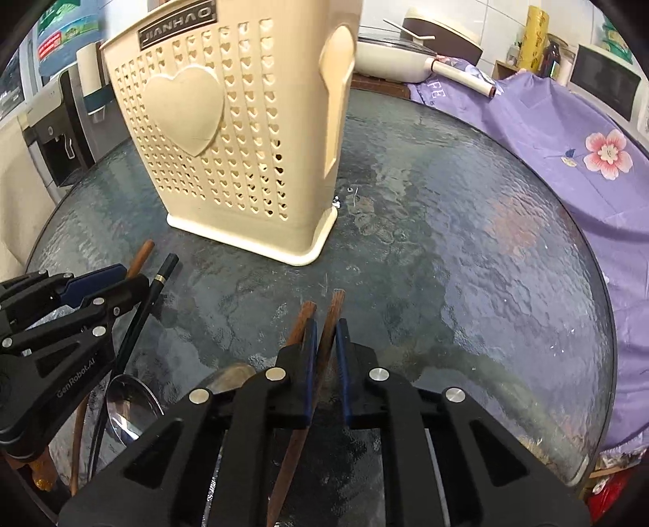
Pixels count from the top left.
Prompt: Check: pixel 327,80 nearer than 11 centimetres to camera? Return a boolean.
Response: true

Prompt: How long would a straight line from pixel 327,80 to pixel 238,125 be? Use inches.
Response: 1.7 inches

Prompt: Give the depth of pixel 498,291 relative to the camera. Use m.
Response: 0.154 metres

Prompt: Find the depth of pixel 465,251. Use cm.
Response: 17.6 centimetres

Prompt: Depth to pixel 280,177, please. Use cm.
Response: 11.1 centimetres

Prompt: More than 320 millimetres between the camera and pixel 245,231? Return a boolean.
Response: false

